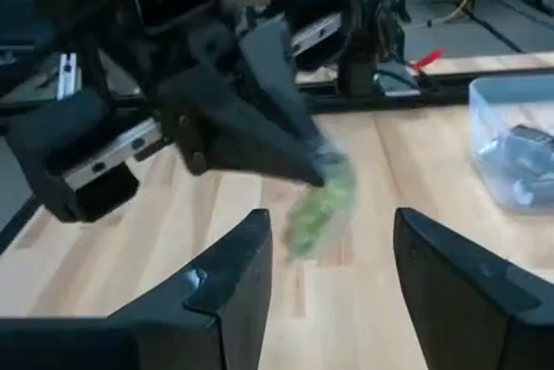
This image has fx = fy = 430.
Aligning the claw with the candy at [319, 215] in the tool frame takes 0.4 centimeters to the left and 3.0 centimeters down.
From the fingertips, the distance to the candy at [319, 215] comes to 7.1 centimeters.
